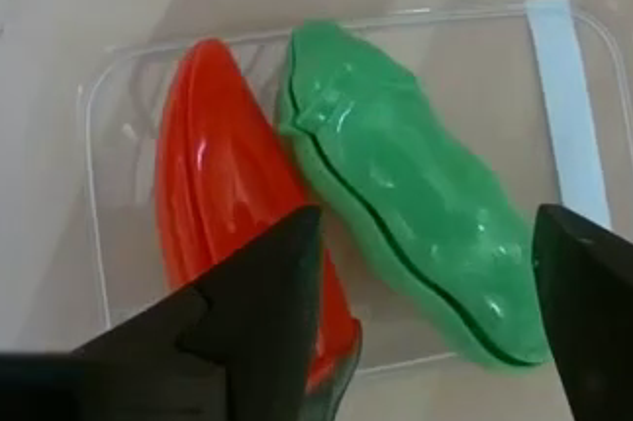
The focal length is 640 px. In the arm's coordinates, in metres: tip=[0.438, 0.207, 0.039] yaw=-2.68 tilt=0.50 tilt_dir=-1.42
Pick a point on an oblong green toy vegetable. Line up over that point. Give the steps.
Oblong green toy vegetable: pixel (412, 190)
Spot straight below the gripper: (415, 230)
Error right in the picture: about -0.001 m
Error up in the picture: about 0.007 m
Picture right, in the arm's axes = (cos(yaw), sin(yaw)) = (cos(-2.68), sin(-2.68)) = (-0.895, -0.445)
Picture up, in the arm's axes = (-sin(yaw), cos(yaw)) = (0.445, -0.895)
Move = error right * picture right + error up * picture up = -0.001 * (-0.895, -0.445) + 0.007 * (0.445, -0.895) = (0.004, -0.006) m
Goal = tip + move = (0.438, 0.207) + (0.004, -0.006) = (0.442, 0.201) m
Distance to move = sqrt(0.004^2 + (-0.006)^2) = 0.007 m
Lined up to begin with (within 0.02 m)? 0.007 < 0.02, so yes
